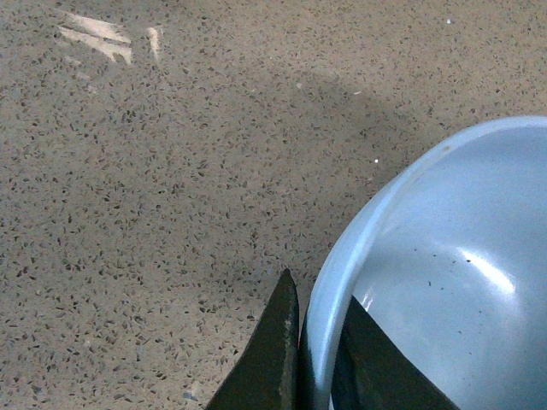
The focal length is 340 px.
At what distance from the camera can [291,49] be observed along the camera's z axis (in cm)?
19.4

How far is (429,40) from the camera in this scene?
0.211m

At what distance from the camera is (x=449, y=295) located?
0.130 metres

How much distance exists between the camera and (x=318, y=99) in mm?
189

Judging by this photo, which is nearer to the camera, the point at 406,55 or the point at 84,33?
the point at 84,33

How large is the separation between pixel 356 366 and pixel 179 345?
109mm

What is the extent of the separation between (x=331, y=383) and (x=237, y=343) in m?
0.094

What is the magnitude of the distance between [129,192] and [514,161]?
153mm

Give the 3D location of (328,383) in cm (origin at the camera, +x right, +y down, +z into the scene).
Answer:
(1.1, 3.4, 6.7)

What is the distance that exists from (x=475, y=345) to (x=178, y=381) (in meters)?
0.123

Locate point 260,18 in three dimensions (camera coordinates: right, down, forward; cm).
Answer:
(-0.7, -11.0, 19.5)

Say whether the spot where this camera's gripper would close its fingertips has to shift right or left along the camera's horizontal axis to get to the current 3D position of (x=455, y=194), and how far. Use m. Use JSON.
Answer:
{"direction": "right", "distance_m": 0.054}

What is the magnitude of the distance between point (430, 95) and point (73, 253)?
20.9cm

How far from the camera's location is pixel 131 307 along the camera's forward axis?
0.150 m

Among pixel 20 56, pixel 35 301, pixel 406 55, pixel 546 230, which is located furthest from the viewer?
pixel 406 55

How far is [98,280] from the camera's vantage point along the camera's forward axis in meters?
0.150

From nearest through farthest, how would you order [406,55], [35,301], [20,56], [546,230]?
[546,230] < [35,301] < [20,56] < [406,55]

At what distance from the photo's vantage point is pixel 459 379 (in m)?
0.128

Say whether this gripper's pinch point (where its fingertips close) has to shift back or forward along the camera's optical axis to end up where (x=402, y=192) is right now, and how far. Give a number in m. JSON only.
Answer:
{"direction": "back", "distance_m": 0.029}

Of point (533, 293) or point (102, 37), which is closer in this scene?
point (533, 293)

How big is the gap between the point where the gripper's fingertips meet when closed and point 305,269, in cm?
6.6

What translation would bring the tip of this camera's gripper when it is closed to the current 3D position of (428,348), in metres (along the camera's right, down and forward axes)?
(0.050, 0.031, 0.026)

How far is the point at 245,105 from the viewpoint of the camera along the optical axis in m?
0.181

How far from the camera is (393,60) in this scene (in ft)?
0.668

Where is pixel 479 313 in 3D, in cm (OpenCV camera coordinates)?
(8.0, 4.0, 13.1)

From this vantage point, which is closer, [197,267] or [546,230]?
[546,230]

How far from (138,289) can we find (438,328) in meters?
0.125
